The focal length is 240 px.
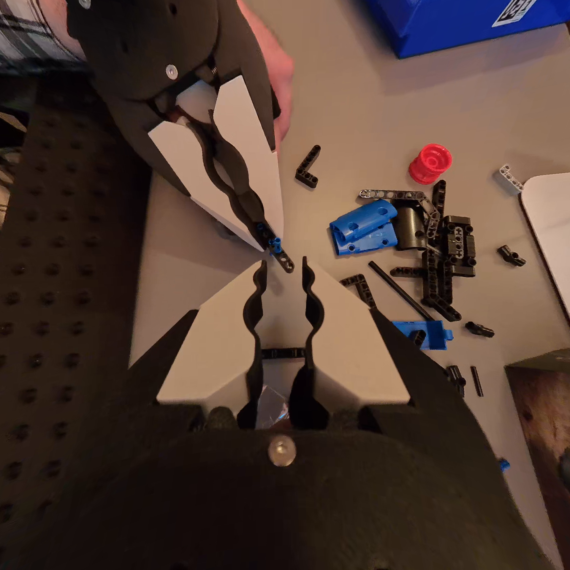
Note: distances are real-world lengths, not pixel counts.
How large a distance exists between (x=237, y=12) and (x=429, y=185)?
216 millimetres

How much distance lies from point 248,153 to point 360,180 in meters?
0.136

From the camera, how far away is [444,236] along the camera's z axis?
0.724ft

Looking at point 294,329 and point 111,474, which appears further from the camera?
point 294,329

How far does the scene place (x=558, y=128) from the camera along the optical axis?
0.276 m

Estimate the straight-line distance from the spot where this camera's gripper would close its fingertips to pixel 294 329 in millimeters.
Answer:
73

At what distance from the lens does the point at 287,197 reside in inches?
9.02

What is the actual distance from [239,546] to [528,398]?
0.255 meters

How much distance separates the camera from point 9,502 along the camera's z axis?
0.144 meters

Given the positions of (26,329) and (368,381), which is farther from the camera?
(26,329)

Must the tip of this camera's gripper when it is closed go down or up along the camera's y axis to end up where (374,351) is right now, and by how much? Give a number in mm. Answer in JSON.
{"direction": "down", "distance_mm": 36}

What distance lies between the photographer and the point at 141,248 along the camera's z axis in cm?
20.6

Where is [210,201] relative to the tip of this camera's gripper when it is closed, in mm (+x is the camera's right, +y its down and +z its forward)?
(-52, -43, 12)

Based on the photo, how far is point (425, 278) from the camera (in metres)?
0.206

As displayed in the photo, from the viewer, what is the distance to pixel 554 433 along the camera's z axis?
17.3 centimetres

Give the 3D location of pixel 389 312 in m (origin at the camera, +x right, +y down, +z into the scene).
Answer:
(0.092, 0.025, 0.212)

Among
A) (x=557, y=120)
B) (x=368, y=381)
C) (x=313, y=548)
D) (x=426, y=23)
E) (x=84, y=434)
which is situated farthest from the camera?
(x=557, y=120)

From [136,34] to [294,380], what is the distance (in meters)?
0.230

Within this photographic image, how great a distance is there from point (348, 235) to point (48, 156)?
256 mm

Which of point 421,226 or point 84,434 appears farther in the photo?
point 421,226

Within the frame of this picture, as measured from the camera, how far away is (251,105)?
137 millimetres

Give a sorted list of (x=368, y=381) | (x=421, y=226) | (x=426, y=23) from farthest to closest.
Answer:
(x=426, y=23) → (x=421, y=226) → (x=368, y=381)

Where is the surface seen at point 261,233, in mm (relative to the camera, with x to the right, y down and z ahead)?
(-18, -41, 187)

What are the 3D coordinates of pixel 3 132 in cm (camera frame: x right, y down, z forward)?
(-40.3, -21.8, 34.3)

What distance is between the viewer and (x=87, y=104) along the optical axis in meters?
0.210

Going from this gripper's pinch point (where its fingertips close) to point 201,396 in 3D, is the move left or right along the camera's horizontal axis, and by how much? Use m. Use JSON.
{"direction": "left", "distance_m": 0.023}

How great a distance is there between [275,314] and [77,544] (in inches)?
6.62
